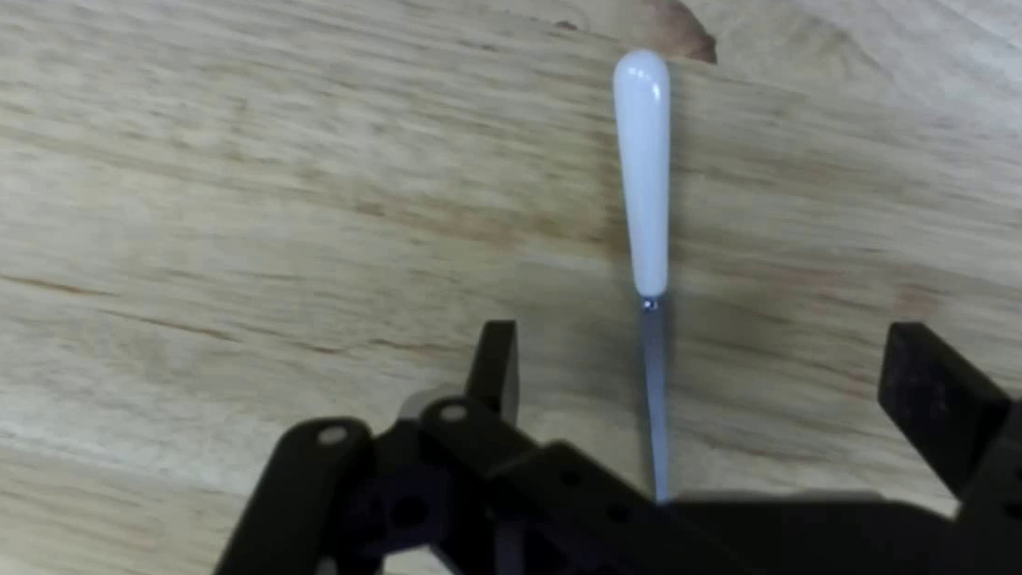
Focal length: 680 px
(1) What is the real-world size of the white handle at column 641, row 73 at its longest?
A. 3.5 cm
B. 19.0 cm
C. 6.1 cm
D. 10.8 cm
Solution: C
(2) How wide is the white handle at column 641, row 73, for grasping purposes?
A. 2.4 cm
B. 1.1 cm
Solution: B
